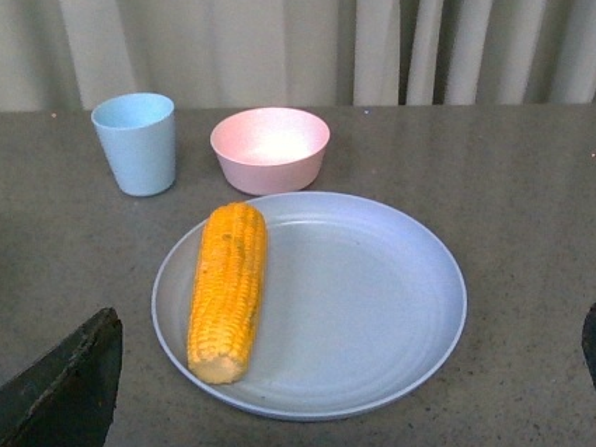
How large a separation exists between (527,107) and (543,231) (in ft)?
0.90

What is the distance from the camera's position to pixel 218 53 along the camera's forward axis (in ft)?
2.23

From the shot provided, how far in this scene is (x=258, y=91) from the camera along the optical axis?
2.302 ft

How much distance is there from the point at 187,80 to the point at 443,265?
451 millimetres

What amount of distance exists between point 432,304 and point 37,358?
0.28 m

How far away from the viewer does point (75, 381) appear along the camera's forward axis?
0.08 meters

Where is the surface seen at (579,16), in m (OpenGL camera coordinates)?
(0.344, 0.253, -0.661)

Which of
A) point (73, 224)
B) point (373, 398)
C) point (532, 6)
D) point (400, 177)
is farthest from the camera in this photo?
point (532, 6)

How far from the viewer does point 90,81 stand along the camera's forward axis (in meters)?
0.70

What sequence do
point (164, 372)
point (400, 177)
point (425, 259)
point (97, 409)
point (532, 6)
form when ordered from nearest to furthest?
point (97, 409) < point (164, 372) < point (425, 259) < point (400, 177) < point (532, 6)

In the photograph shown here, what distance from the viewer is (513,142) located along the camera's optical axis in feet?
2.07

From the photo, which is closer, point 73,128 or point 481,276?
point 481,276

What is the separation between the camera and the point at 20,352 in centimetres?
39.8

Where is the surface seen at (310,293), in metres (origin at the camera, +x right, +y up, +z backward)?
(0.010, -0.053, -0.431)

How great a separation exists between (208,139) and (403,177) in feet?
0.75

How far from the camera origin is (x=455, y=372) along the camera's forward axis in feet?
1.23

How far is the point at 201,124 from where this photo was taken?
2.234ft

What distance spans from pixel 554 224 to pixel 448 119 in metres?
0.22

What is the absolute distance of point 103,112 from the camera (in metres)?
0.54

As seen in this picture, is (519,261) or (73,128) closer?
(519,261)

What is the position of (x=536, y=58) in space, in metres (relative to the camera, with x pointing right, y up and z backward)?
(0.306, 0.212, -0.700)

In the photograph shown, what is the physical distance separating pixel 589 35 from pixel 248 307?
0.56 metres

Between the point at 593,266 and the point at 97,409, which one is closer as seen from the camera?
the point at 97,409
